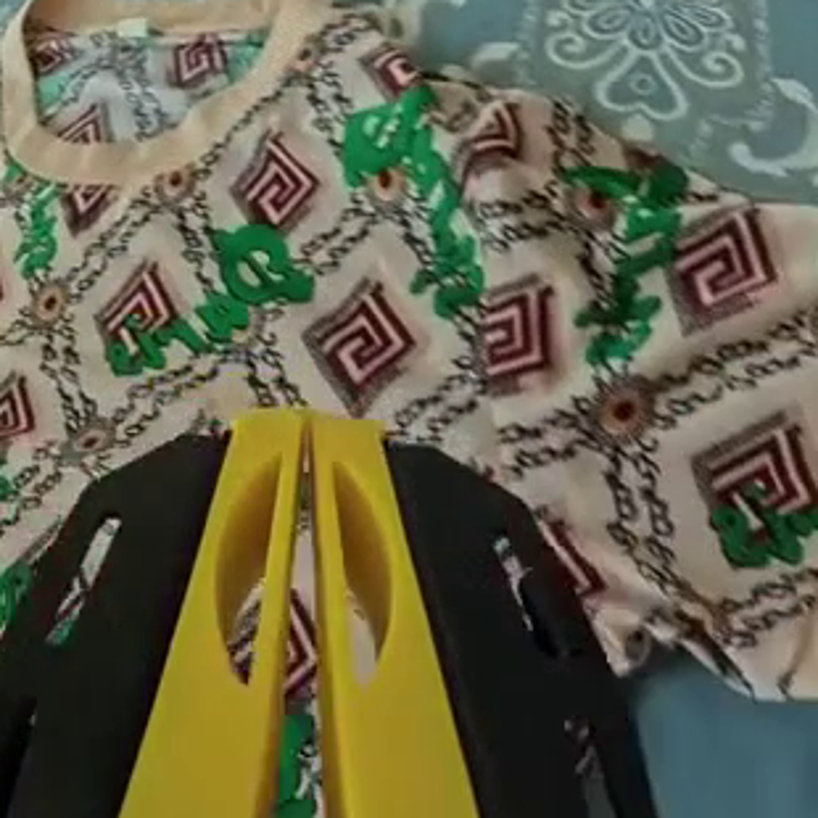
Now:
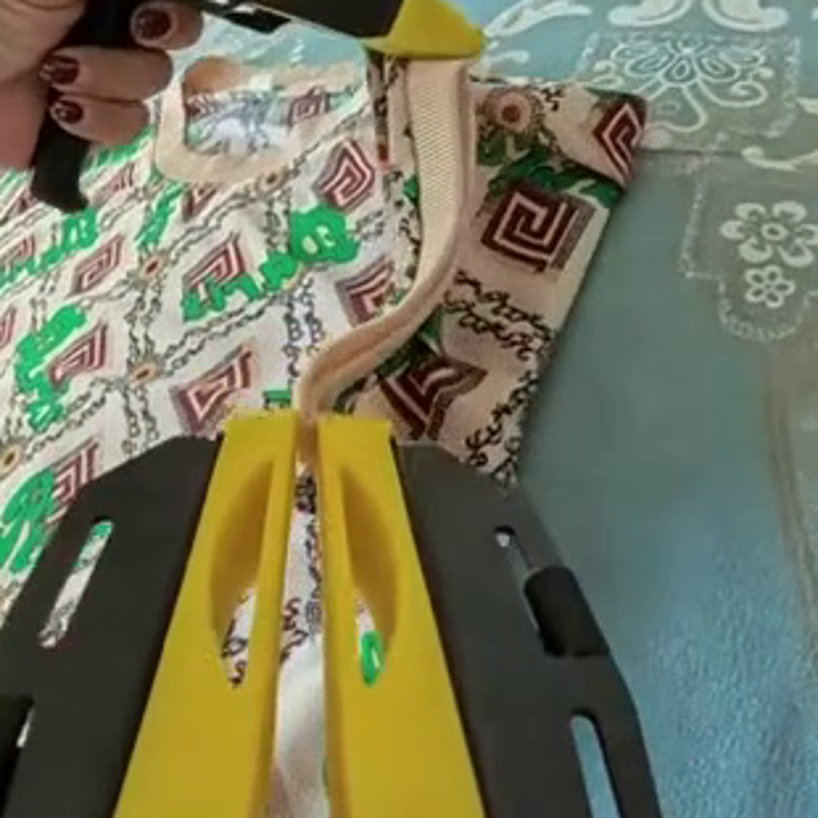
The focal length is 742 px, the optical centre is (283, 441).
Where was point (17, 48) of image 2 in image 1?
moved
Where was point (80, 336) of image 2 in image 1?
out of view
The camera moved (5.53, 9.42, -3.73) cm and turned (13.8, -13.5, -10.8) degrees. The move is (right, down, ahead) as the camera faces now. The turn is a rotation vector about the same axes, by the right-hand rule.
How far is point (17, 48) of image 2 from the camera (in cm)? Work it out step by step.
Same point in image 1: it moved, so can't triangulate
Depth by eye ≈ 22.4 cm
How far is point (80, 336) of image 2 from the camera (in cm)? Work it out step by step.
Same point in image 1: out of view, so can't triangulate
Depth by eye ≈ 38.6 cm
